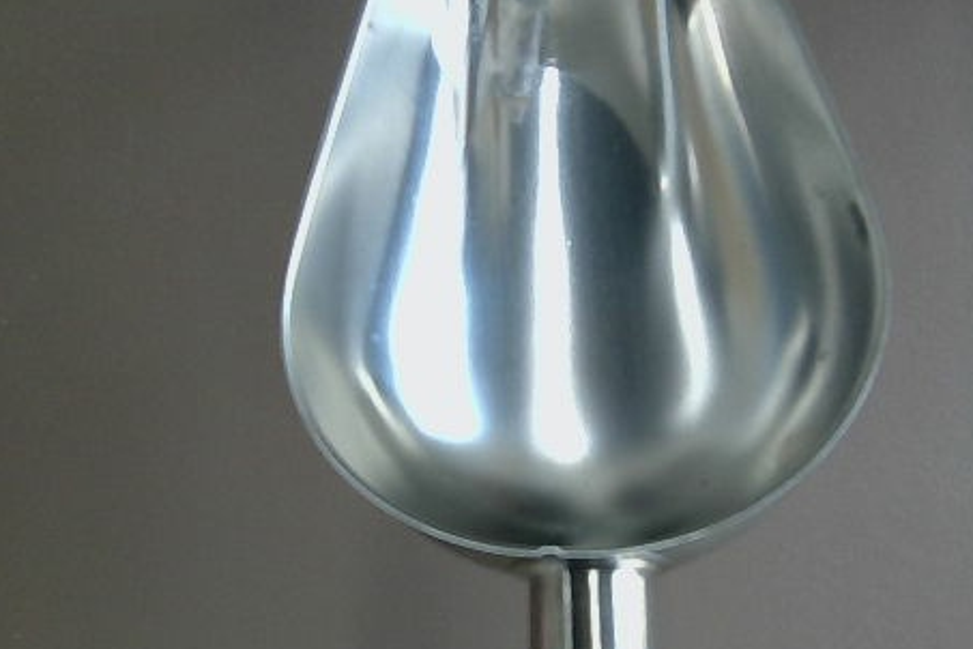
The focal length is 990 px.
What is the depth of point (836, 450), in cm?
33.4
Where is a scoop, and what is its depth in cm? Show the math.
Location: (589, 282)
Endpoints: (283, 297), (817, 461)
Size in the image = sqrt((817 - 283)^2 + (461 - 297)^2) = 559 px
Actual size: about 8.5 cm
Distance from the camera = focal length * actual size / size in the image = 990 * 8.5 / 559 = 15.1 cm
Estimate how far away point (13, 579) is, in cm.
33.0
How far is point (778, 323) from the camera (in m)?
0.15
